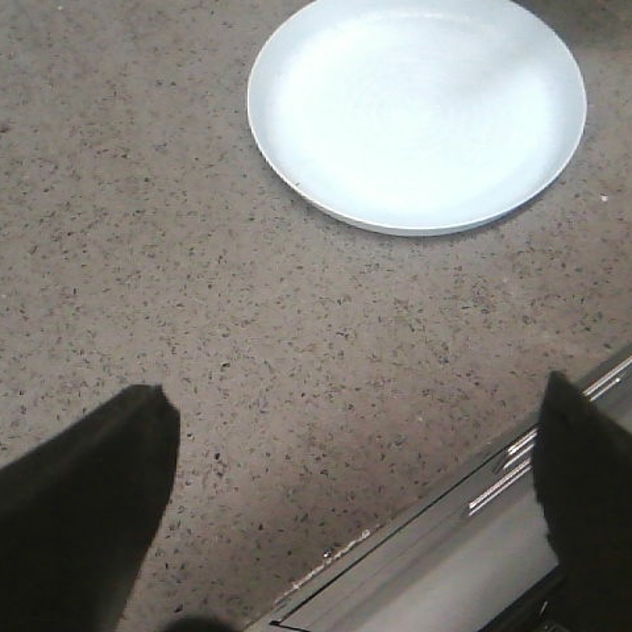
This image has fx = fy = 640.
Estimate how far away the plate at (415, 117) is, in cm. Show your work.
Physical size ≈ 18.0 cm
Opposite edges: (249, 117), (585, 117)
Size in the image = 585 - 249 = 336 px
Distance = focal length · physical size / size in the image = 640 · 18.0 / 336 = 34.3 cm
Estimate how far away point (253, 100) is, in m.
0.356
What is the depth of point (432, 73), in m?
0.380
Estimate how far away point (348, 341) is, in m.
0.304
